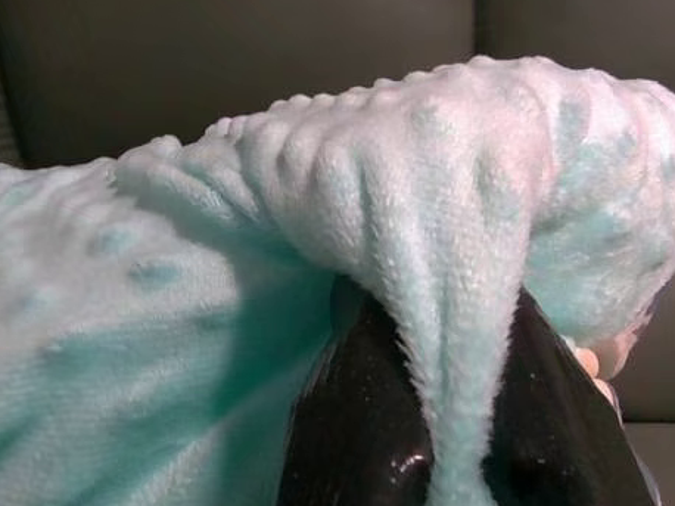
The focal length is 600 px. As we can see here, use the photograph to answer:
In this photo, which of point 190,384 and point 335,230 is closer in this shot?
point 335,230

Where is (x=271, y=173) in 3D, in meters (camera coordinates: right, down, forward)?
(-0.011, -0.013, 0.099)

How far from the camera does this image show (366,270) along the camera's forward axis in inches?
2.80

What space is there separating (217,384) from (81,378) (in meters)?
0.02

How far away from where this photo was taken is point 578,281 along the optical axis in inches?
4.58

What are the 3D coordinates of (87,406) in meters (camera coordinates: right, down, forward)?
(-0.037, 0.023, 0.093)

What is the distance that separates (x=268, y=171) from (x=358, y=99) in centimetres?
2.7

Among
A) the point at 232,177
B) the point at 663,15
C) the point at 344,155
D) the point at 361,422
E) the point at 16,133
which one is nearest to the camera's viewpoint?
the point at 361,422

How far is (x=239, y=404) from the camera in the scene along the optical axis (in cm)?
10.1

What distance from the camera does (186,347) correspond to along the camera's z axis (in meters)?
0.10

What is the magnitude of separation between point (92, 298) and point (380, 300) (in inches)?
2.20

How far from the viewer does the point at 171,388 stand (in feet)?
0.32

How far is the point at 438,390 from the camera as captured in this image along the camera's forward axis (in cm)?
6.4

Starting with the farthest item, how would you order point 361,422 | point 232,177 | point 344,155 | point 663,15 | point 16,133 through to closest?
1. point 16,133
2. point 663,15
3. point 232,177
4. point 344,155
5. point 361,422

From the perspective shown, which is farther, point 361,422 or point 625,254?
point 625,254

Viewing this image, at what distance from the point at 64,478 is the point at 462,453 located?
6.1 centimetres

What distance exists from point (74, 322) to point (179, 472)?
0.093 feet

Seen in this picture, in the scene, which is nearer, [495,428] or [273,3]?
[495,428]

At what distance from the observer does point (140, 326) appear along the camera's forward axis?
0.10 meters

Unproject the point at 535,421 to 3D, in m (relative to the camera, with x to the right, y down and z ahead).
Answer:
(0.020, 0.017, 0.060)

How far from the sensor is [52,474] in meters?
0.09

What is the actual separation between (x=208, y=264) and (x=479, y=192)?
5.2 cm

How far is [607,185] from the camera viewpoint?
0.11 metres
